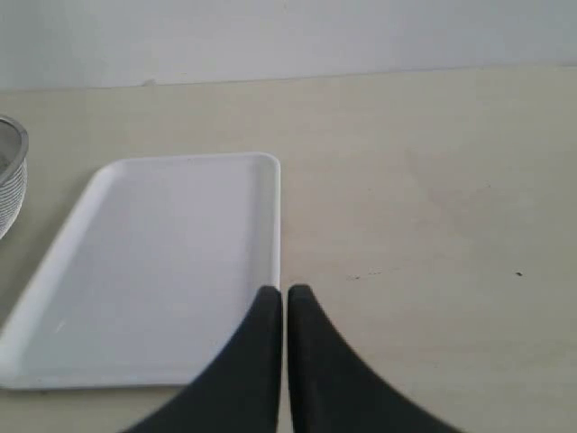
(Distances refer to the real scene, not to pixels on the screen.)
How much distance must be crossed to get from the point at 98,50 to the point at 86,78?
55 mm

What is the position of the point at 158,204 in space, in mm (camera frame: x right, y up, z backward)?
(-134, -7, -463)

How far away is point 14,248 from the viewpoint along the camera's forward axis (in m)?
0.421

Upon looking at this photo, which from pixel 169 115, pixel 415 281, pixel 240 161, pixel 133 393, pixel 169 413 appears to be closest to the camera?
pixel 169 413

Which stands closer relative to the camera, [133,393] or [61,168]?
[133,393]

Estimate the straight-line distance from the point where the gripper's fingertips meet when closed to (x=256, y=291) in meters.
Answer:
0.245

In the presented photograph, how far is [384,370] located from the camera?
0.300 m

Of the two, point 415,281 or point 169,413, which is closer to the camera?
point 169,413

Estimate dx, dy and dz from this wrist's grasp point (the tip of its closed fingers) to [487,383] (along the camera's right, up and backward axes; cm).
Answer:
(12.9, -8.8, -16.8)

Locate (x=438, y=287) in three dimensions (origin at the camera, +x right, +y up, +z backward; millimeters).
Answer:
(120, -71, -354)

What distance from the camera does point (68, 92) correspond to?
2.341 ft

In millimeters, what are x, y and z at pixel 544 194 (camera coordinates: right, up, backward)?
(252, 3, -441)

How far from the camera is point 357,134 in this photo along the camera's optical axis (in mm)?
558

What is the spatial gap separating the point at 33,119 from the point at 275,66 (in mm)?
361

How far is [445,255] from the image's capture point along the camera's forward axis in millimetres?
381

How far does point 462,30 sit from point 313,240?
1.503 ft

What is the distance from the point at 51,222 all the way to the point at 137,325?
17.7 centimetres

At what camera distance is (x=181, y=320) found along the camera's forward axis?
1.126 feet

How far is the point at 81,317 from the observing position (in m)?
0.351

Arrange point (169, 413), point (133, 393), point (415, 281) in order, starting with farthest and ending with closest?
1. point (415, 281)
2. point (133, 393)
3. point (169, 413)

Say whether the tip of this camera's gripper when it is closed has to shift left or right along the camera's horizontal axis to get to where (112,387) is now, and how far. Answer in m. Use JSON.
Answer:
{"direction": "left", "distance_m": 0.117}

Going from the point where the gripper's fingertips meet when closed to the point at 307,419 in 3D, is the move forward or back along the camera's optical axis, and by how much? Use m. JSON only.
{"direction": "back", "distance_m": 0.057}

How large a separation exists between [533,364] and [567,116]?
39.0 centimetres

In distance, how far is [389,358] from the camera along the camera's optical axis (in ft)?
1.006

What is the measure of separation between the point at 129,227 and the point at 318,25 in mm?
416

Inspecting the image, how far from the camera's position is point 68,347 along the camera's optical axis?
330 millimetres
